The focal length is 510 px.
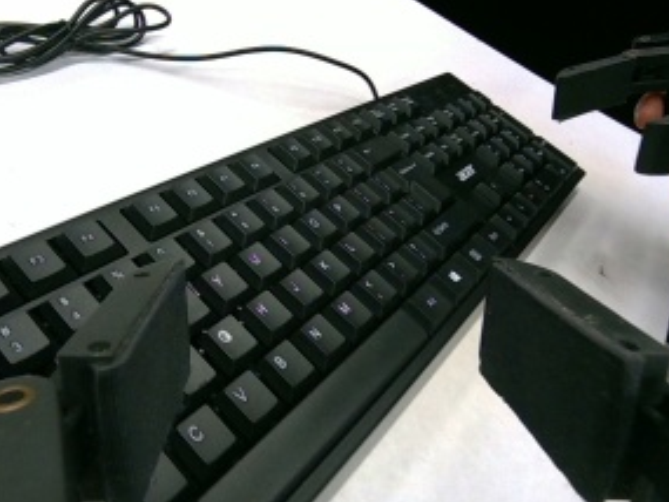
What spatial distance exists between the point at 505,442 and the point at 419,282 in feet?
0.241

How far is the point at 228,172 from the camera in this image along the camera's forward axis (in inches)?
8.77

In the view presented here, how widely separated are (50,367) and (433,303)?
0.147 m

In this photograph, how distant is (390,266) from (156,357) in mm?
154

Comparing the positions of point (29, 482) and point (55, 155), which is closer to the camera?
point (29, 482)

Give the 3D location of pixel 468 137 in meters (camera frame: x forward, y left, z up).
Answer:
(0.334, -0.085, 0.073)

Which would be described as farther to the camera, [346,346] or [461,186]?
[461,186]

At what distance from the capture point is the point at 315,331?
0.606ft

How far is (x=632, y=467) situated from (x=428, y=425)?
134 mm

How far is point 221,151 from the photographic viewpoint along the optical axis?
268 millimetres

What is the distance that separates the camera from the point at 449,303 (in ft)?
0.737

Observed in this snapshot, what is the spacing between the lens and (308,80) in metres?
0.352

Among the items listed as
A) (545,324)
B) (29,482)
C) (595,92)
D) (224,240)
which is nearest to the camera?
(29,482)

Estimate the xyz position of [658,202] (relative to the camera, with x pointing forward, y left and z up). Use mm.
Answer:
(418, -253, 38)

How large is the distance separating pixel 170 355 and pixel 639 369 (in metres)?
0.071

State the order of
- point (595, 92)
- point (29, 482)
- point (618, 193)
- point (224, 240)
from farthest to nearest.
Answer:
point (618, 193), point (595, 92), point (224, 240), point (29, 482)

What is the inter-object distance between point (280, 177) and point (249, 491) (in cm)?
14.3

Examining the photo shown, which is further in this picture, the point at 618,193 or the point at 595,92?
the point at 618,193

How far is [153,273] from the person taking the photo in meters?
0.090

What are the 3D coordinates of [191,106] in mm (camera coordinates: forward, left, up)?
(286, 82, 82)

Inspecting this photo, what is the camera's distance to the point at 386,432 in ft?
0.628

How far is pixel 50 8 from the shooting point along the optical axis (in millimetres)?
302

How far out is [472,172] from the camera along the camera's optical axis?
0.314 meters
